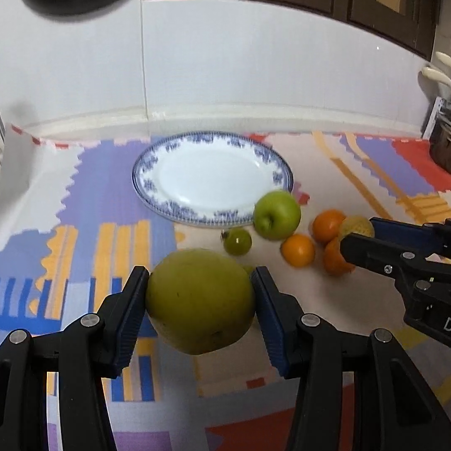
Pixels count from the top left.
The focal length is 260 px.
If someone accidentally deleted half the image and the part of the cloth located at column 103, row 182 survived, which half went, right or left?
Right
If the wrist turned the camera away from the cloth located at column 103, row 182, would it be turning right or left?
Right
